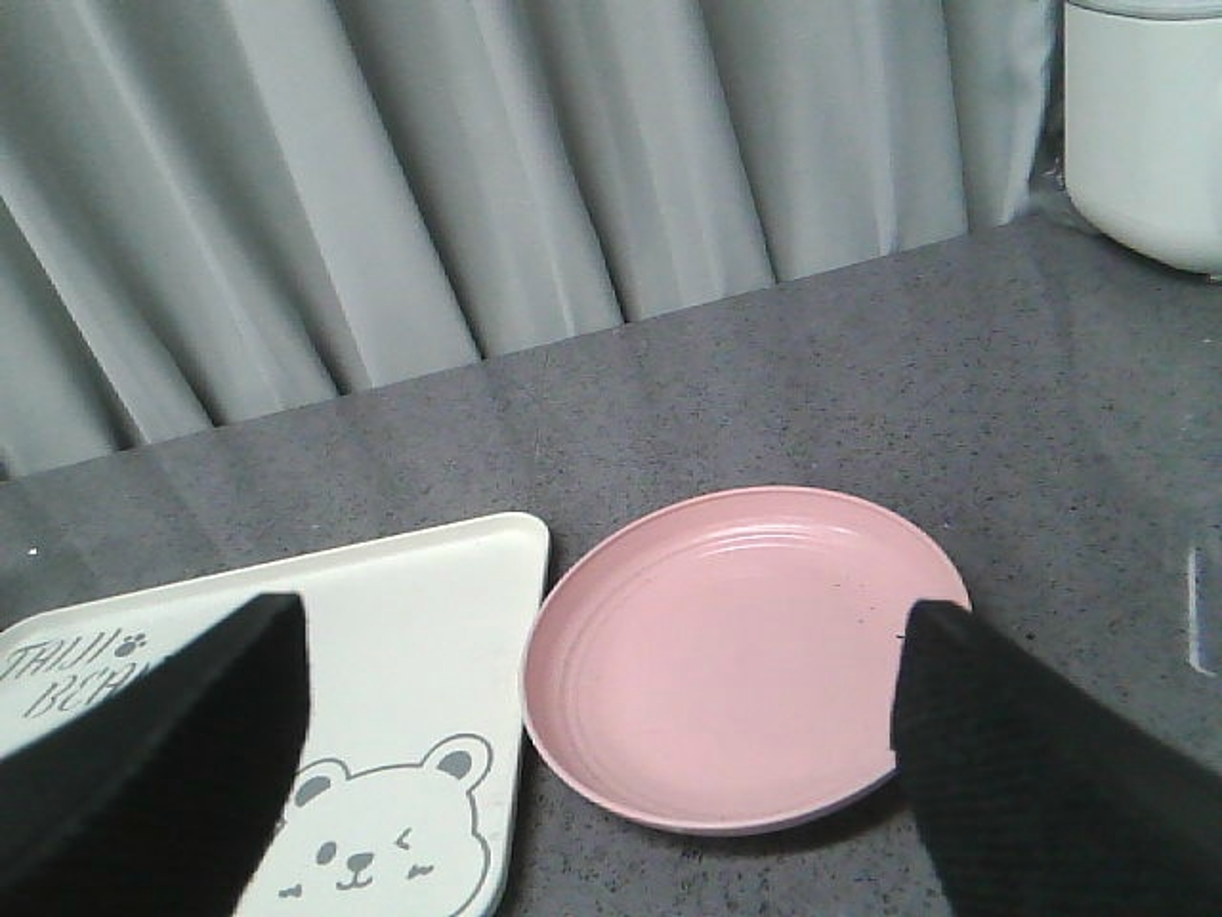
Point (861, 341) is 0 centimetres above the work surface.
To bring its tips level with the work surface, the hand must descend 24 centimetres.
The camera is 32 centimetres above the work surface.
